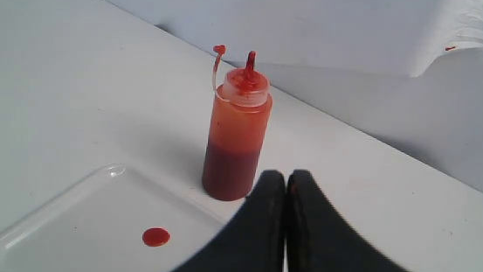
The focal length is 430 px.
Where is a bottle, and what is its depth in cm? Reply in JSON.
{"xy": [243, 99], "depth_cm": 48.3}
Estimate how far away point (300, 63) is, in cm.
76.6
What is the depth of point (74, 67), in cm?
74.1
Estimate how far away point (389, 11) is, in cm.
59.9
